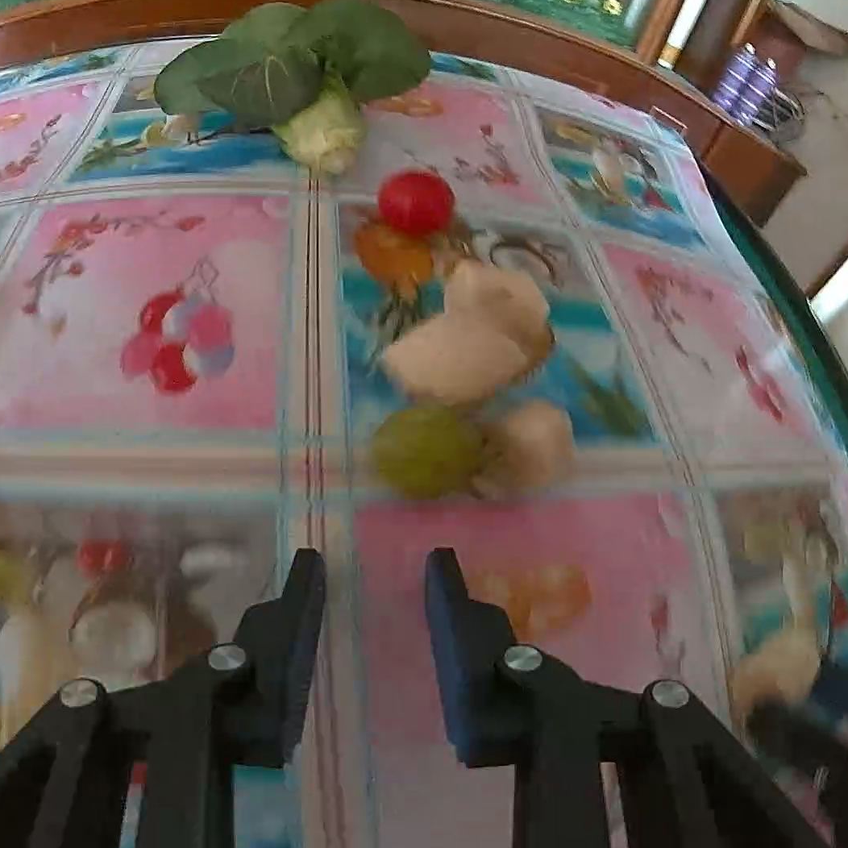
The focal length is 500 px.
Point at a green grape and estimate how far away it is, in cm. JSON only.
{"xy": [426, 451], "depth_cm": 12.3}
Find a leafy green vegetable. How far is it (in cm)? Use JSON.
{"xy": [291, 73], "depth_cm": 18.2}
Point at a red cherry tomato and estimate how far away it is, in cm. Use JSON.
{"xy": [416, 200], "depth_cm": 18.7}
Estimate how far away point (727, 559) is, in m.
0.153
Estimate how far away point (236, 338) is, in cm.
16.2
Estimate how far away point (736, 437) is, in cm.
18.6
